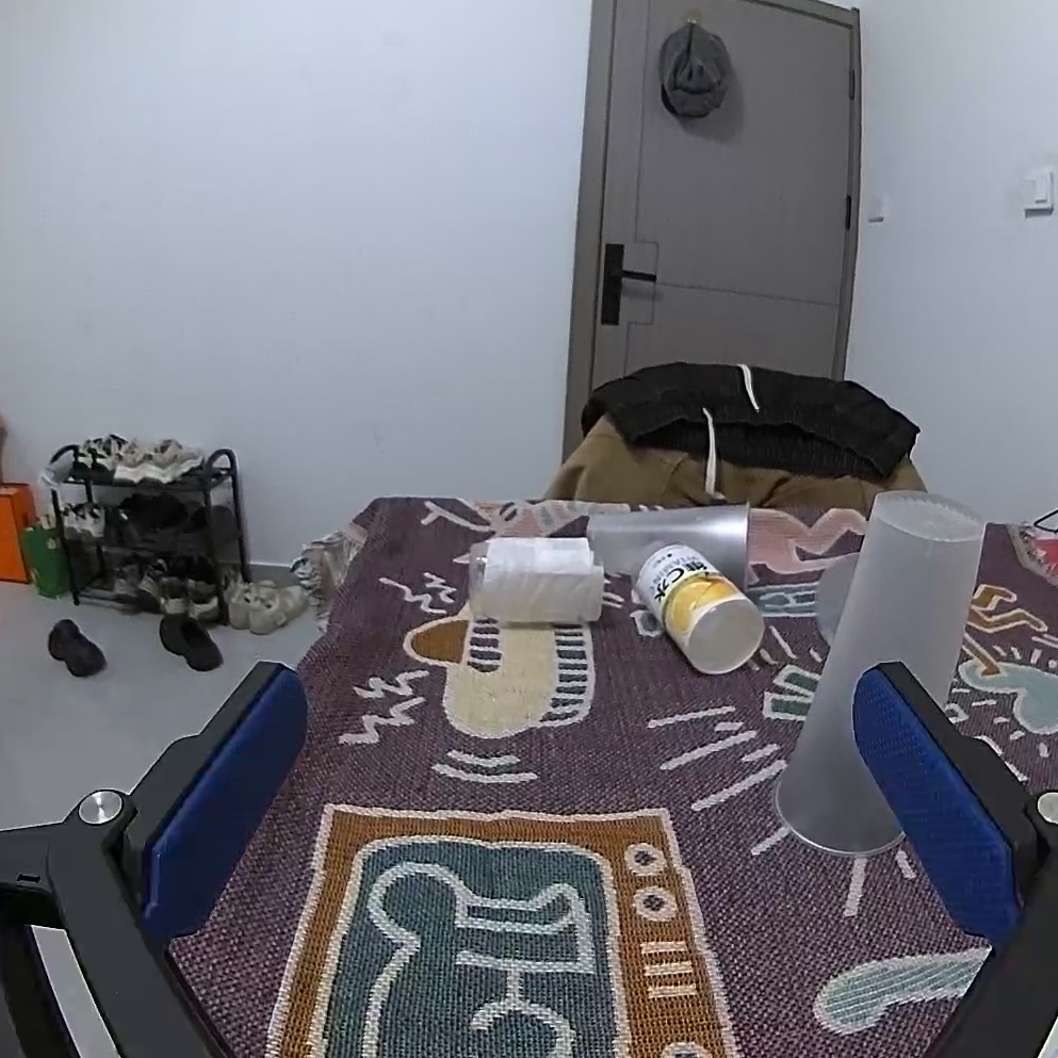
Looking at the picture, what's the actual width of the wrapped white roll? (in centimetres) -> 7.0 centimetres
Please tell me the depth of the draped chair as seen from the camera. (in centimetres) -> 93.6 centimetres
Let me know the length of the wrapped white roll. (in centimetres) -> 10.3 centimetres
Work out how far the yellow-white tub is from the camera's viewpoint. (in centimetres) -> 46.0 centimetres
